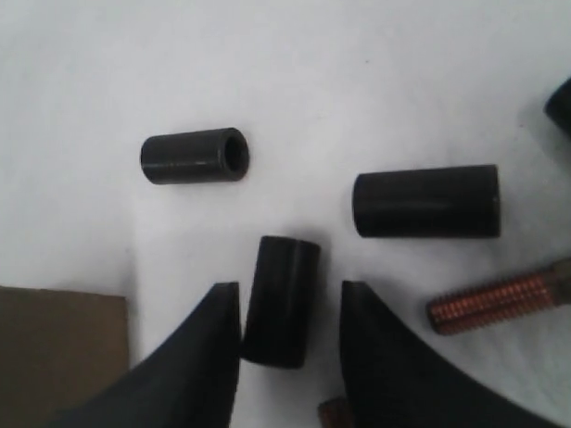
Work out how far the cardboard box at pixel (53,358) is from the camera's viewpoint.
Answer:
13.7 cm.
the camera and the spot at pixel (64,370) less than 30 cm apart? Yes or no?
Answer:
Yes.
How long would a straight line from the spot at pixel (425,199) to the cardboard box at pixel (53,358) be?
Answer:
11.5 cm.
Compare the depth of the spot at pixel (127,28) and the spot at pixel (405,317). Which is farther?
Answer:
The spot at pixel (127,28).
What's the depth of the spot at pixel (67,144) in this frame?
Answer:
20.4 cm.
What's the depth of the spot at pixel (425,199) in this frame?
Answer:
11.5 cm.
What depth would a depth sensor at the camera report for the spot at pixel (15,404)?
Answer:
12.4 cm.
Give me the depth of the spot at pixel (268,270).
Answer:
13.0 cm.
